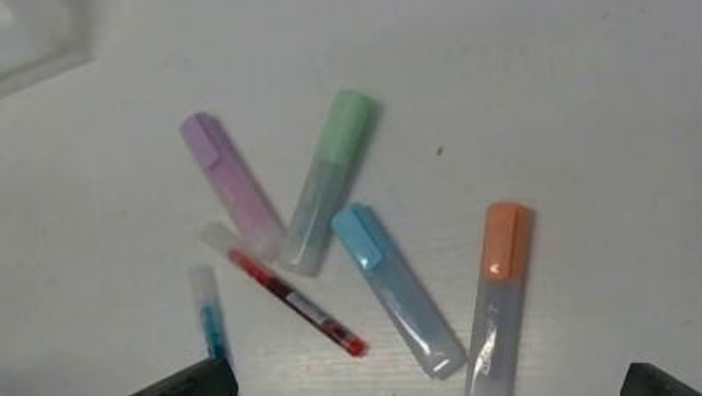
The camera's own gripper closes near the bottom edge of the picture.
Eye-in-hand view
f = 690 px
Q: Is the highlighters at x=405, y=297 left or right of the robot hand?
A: left
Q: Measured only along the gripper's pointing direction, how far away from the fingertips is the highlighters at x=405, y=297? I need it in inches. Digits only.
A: 6.8
